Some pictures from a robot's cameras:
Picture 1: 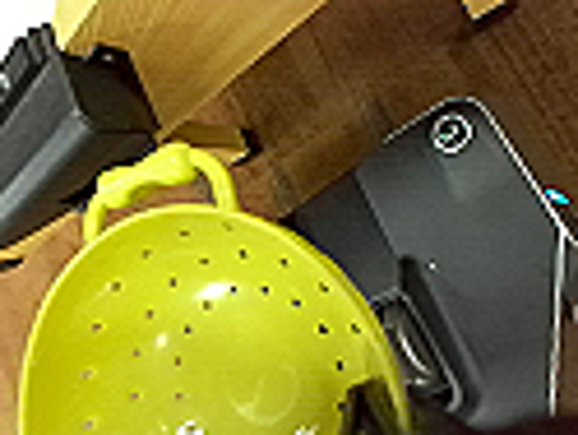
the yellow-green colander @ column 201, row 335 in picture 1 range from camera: 16.2 cm
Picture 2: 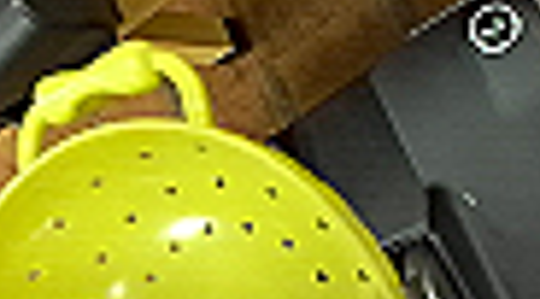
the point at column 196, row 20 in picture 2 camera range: 106.1 cm
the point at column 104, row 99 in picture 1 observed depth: 26.7 cm
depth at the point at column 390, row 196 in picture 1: 65.8 cm
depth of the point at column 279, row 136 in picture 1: 114.4 cm
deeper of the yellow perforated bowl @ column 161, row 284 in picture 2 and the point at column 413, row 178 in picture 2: The point at column 413, row 178 in picture 2
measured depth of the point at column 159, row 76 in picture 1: 31.4 cm
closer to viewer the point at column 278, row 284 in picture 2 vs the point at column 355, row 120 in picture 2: The point at column 278, row 284 in picture 2
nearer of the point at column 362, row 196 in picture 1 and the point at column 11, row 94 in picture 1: The point at column 11, row 94 in picture 1
